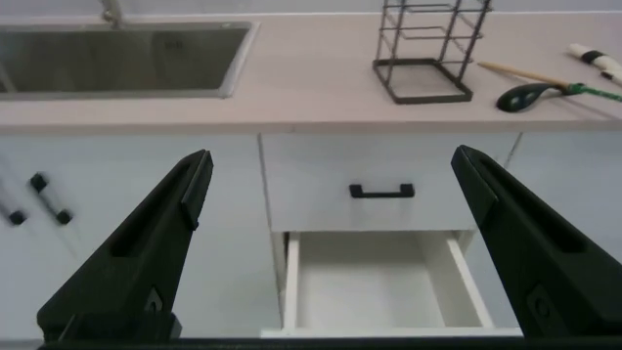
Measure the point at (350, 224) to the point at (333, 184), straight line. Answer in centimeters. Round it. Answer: Roughly 10 cm in a straight line.
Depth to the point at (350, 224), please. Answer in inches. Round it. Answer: Maybe 22 in.
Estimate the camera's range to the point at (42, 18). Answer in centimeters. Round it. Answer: The point at (42, 18) sits about 86 cm away.
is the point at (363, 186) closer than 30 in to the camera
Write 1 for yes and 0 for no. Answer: 1
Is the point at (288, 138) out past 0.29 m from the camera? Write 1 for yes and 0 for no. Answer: 1
